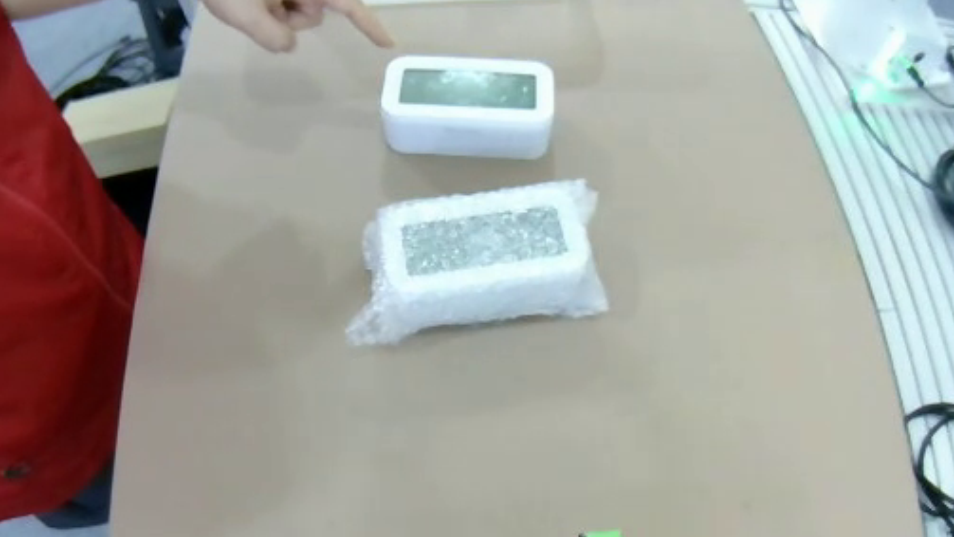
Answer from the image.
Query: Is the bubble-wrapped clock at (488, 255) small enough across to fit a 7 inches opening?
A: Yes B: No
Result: A
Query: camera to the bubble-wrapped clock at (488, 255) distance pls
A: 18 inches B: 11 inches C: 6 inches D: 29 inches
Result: A
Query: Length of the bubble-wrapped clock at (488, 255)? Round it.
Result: 6 inches
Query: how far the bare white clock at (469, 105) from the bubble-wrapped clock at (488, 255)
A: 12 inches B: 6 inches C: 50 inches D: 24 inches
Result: B
